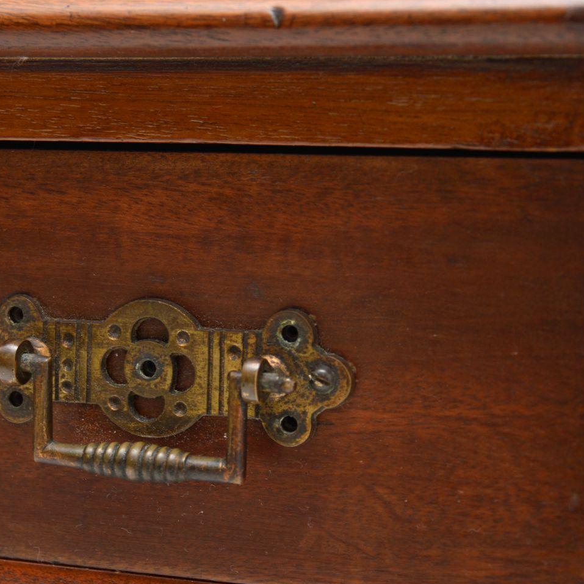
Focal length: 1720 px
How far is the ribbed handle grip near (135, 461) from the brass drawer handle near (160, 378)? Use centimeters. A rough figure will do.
3

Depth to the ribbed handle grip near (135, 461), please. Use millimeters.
547

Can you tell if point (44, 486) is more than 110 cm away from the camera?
no

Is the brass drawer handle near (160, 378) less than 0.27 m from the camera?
no

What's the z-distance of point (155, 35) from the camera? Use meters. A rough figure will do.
0.52

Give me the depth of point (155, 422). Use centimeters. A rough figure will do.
57

